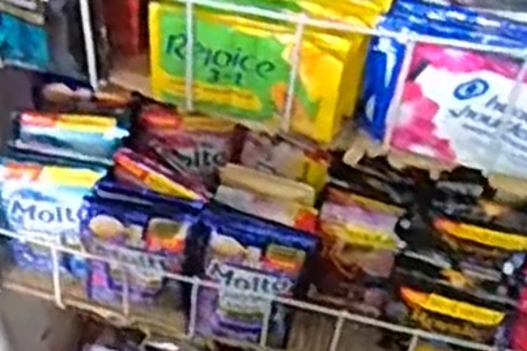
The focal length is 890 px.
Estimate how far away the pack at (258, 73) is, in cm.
43.0
